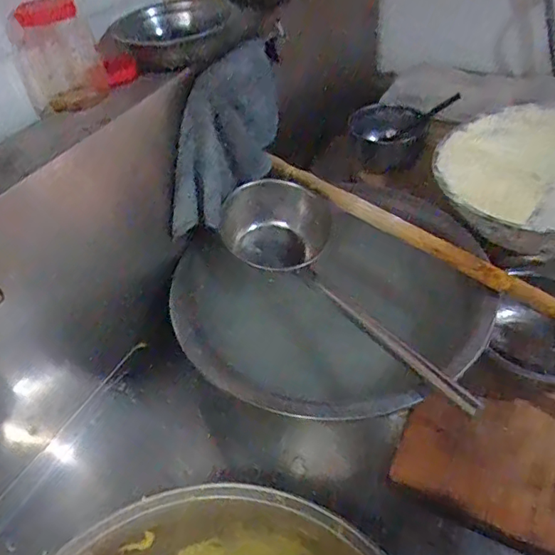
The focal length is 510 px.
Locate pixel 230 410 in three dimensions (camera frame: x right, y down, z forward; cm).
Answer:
(-7.2, 20.1, 77.1)

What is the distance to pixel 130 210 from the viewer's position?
2.523 ft

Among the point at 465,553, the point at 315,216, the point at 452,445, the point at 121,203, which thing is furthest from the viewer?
the point at 315,216

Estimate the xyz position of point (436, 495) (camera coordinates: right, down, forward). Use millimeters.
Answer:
(204, 280, 652)

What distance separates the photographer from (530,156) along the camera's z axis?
103.6 centimetres

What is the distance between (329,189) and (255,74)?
223mm

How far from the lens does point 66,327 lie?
75.7 centimetres

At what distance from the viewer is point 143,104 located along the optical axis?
720 mm

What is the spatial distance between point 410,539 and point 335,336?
27.9 centimetres

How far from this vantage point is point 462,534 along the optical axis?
0.627 metres

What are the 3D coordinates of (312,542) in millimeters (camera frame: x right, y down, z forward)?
(44, 328, 628)

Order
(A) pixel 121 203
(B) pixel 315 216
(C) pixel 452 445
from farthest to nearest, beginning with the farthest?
(B) pixel 315 216, (A) pixel 121 203, (C) pixel 452 445

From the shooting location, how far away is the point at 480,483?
65.2 cm

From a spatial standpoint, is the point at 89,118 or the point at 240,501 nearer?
the point at 240,501

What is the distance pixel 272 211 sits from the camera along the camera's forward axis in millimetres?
898

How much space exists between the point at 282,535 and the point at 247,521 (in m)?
0.047

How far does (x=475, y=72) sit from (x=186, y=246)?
715 mm

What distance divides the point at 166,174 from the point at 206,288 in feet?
0.612

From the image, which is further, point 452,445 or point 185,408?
point 185,408

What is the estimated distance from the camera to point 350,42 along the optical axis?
0.869 meters

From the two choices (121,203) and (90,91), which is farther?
(121,203)

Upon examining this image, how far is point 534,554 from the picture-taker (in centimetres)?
59.6

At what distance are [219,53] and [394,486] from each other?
668 mm
